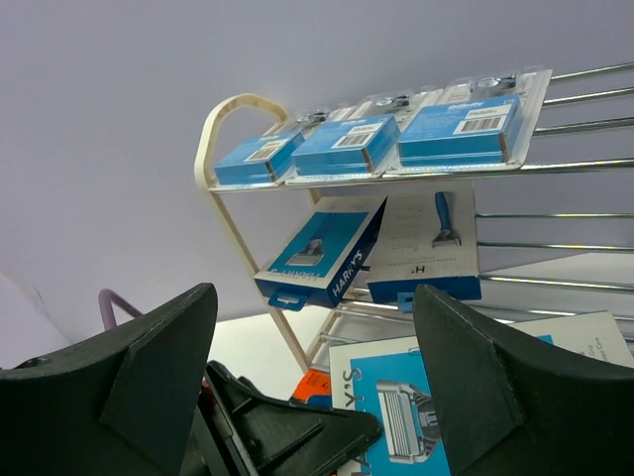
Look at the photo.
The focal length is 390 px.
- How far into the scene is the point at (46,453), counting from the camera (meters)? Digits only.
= 0.061
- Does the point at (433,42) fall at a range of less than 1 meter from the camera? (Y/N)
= Y
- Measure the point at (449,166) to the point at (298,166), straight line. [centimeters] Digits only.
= 13.9
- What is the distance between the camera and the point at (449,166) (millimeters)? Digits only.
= 293
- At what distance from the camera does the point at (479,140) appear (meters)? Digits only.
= 0.273
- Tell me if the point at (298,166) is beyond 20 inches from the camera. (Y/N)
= N
